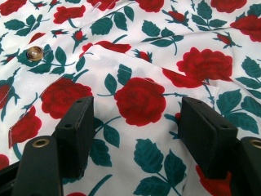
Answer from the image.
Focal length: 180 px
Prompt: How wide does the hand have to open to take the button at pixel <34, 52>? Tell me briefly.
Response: The button at pixel <34, 52> measures 0.5 inches across.

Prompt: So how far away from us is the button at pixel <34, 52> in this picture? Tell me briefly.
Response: The button at pixel <34, 52> sits 5.4 inches from the camera.

